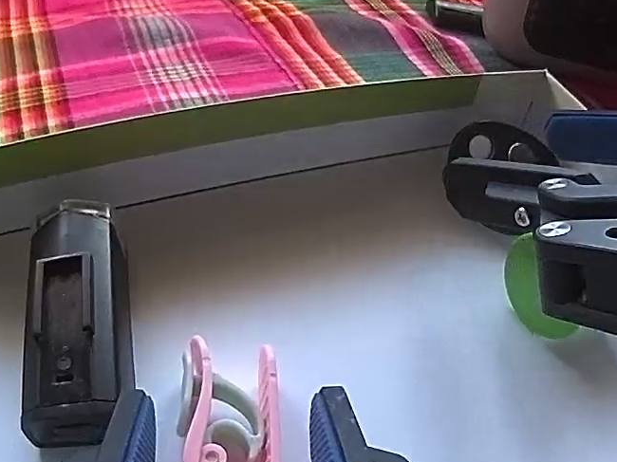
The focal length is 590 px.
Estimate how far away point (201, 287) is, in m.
0.170
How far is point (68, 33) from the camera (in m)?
0.260
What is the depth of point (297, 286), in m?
0.172
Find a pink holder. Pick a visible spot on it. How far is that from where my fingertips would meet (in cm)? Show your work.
Where the fingertips would meet: pixel (228, 409), depth ~ 13.1 cm
Pink holder: pixel (232, 461), depth ~ 12.4 cm
Forward = object depth - fingertip depth = 12.4 - 13.1 = -0.7 cm
Right of the fingertips ~ 0.1 cm
Down from the fingertips ~ 1.0 cm
Straight-line distance = sqrt(forward**2 + right**2 + down**2) = sqrt((-0.7)**2 + 0.1**2 + 1.0**2) = 1.2 cm
